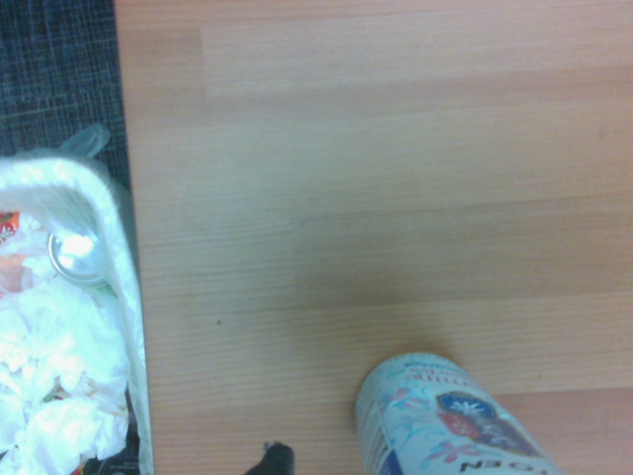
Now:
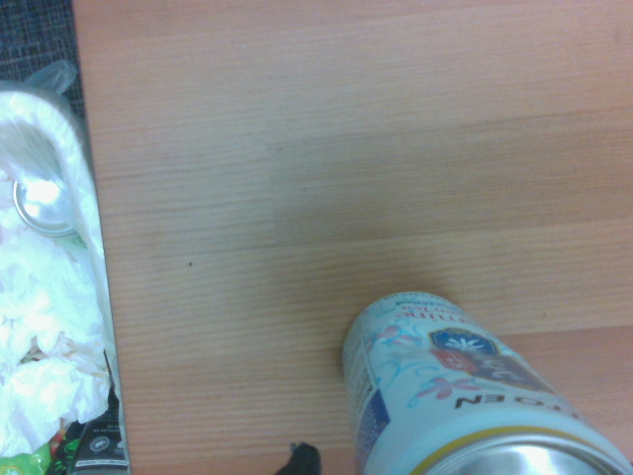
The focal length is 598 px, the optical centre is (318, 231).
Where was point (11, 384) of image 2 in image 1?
[35, 421]
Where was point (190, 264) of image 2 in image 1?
[218, 323]
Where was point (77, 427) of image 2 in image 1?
[95, 463]
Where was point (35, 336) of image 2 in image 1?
[58, 376]
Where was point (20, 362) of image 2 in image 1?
[43, 400]
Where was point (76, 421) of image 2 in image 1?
[95, 457]
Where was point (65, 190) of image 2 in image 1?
[100, 245]
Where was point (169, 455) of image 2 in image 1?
out of view
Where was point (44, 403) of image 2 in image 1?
[66, 441]
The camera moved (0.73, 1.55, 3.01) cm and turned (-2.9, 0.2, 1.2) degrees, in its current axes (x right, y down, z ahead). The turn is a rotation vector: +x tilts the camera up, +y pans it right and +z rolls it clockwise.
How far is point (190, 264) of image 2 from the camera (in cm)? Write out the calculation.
In image 1: (218, 323)
Lens distortion: small
Without the rotation = (218, 323) rotated by (2.9, -0.2, -1.2) degrees = (218, 294)
Shift in y = 294 − 264 = 30 px
Pixels from centre = 294 − 231 = 63 px
Depth = (focal length × move down − pixels from centre × move ahead) / shift = (598 × 1.55 − 63 × 3.01) / 30 = (926.9 − 189.63) / 30 = 737.27 / 30 = 24.6 cm
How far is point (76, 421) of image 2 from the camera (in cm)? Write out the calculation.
In image 1: (95, 457)
Lens distortion: small
Without the rotation = (95, 457) rotated by (2.9, -0.2, -1.2) degrees = (101, 428)
Shift in x = 101 − 76 = 25 px
Pixels from centre = 101 − 318 = -217 px
Depth = (focal length × move right − pixels from centre × move ahead) / shift = (598 × 0.73 − (-217) × 3.01) / 25 = (436.54 − (-653.17)) / 25 = 1089.71 / 25 = 43.6 cm
